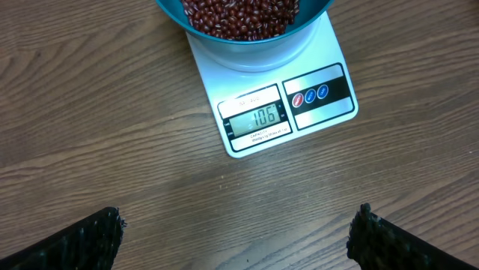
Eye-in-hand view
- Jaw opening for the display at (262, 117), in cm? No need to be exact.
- ~2 cm.
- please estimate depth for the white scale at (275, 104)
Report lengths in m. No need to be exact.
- ~0.26 m.
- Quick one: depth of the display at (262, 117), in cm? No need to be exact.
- ~26 cm.
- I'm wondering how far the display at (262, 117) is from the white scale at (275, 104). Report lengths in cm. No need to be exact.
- ~2 cm.
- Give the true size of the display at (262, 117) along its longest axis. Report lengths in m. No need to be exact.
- ~0.05 m.
